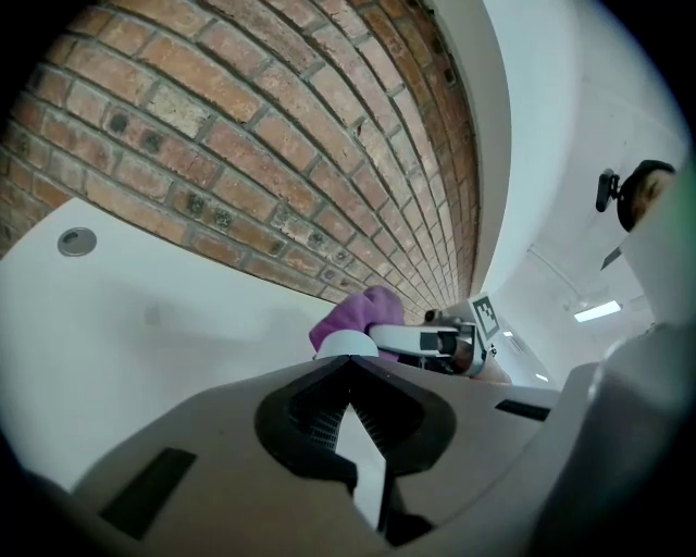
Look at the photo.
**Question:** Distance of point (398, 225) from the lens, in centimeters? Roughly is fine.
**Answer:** About 46cm.

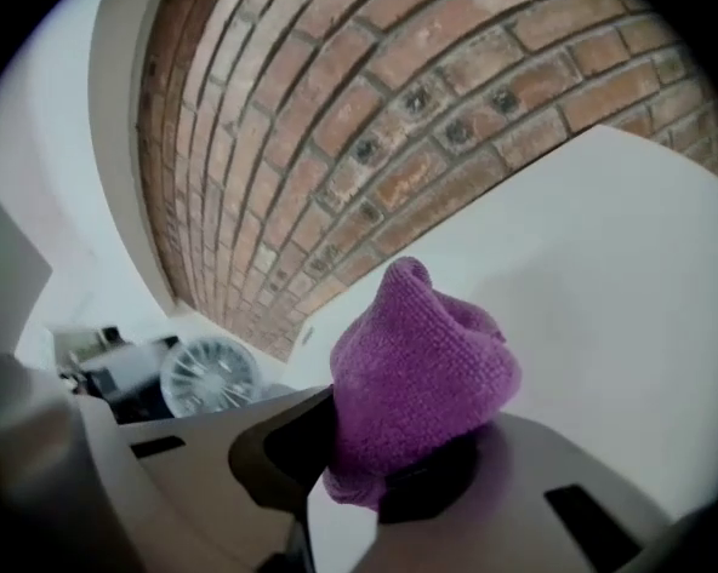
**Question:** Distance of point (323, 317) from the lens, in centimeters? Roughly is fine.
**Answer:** About 49cm.

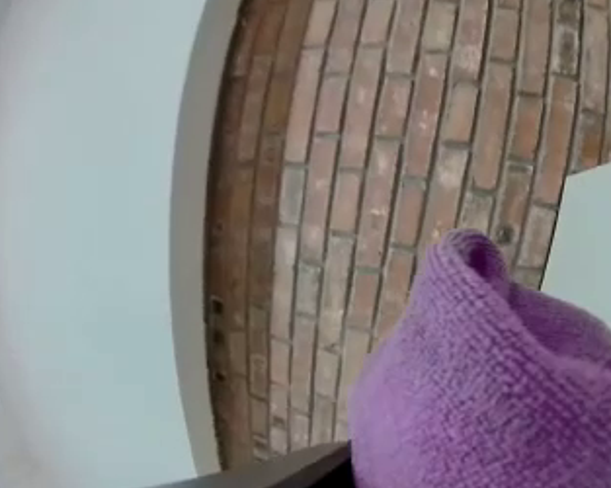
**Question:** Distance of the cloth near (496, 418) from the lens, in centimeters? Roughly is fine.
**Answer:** About 5cm.

